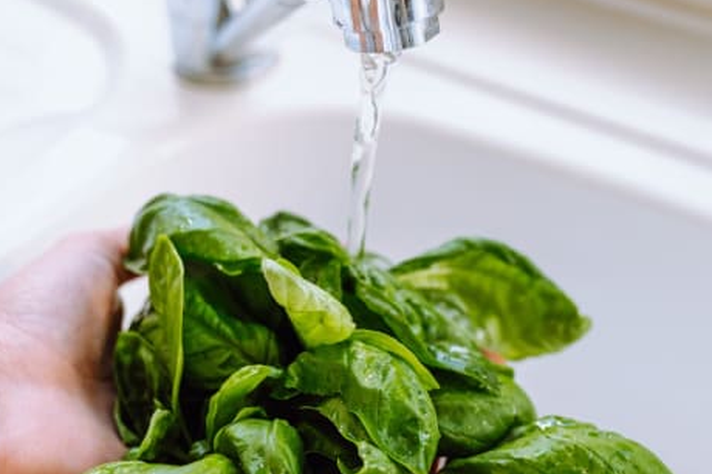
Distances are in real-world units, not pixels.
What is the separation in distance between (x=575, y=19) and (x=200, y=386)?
17.4 inches

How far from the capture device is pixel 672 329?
65 centimetres

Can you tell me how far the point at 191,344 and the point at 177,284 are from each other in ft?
0.10

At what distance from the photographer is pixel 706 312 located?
2.08 ft

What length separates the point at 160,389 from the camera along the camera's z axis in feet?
1.56

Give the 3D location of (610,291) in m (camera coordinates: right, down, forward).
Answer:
(0.16, 0.04, 0.67)

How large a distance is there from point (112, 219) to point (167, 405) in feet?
0.67

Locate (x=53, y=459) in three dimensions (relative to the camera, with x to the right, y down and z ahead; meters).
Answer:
(-0.14, 0.10, 0.49)

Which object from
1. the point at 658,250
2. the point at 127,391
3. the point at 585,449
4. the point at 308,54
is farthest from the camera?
the point at 308,54

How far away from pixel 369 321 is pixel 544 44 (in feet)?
1.14

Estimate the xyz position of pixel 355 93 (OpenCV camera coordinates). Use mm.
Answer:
(0, -96, 710)

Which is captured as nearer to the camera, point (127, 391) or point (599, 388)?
point (127, 391)

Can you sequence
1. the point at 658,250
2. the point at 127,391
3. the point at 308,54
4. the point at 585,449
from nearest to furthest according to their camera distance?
the point at 585,449 < the point at 127,391 < the point at 658,250 < the point at 308,54

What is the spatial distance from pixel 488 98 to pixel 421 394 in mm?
332

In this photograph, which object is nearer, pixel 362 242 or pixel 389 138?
pixel 362 242

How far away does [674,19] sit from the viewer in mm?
756

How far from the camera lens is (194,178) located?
690 mm

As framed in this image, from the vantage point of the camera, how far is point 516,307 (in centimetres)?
54

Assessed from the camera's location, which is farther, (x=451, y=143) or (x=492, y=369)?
(x=451, y=143)

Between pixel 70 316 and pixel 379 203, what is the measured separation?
27 cm

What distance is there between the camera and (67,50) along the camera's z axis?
0.77 meters

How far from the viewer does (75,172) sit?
636mm

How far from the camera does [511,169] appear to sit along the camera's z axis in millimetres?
665
